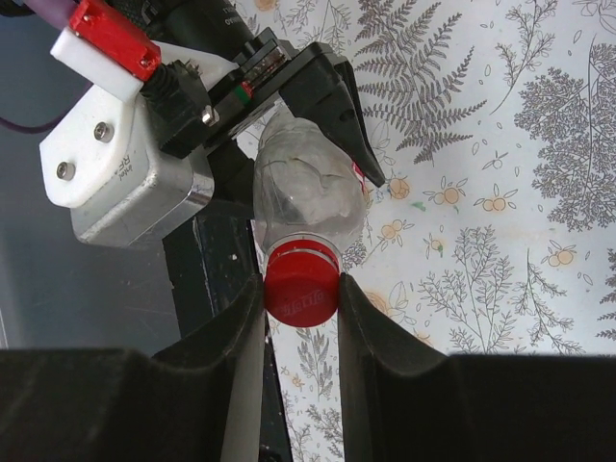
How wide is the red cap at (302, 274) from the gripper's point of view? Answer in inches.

1.0 inches

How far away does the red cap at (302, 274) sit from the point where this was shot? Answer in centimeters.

13.1 centimeters

